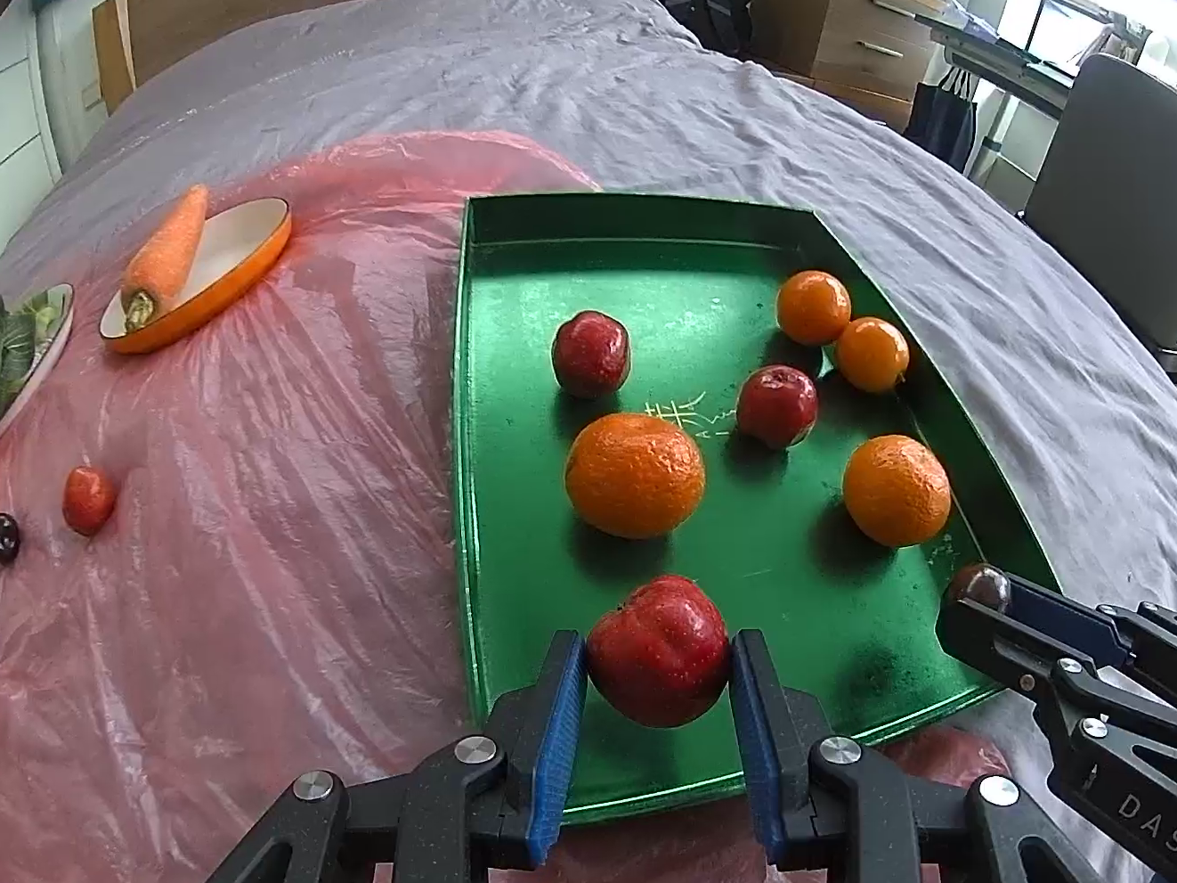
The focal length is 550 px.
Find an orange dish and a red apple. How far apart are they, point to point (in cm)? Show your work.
Orange dish: pixel (241, 239), depth: about 28.1 cm
Red apple: pixel (657, 653), depth: about 10.9 cm
Offset in the image plane: about 37.8 cm
Depth offset = 28.1 - 10.9 = 17.2 cm
Distance = sqrt(offset in the image plane^2 + depth offset^2) = sqrt(37.8^2 + 17.2^2) = 41.5 cm
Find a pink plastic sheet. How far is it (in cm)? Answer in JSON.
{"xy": [256, 621], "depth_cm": 14.1}
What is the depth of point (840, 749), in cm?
7.7
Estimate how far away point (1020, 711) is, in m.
0.170
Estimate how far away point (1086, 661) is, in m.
0.109
